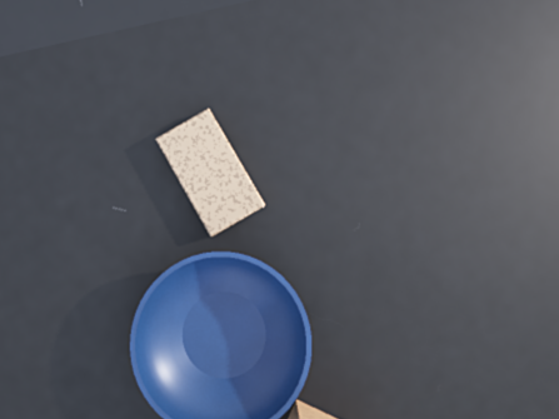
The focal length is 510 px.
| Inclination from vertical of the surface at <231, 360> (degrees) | 90 |
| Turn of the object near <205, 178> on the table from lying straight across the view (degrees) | 60 |
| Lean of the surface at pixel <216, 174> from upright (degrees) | 90 |
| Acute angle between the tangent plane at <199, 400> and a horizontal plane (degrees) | 39 |
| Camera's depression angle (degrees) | 87 |
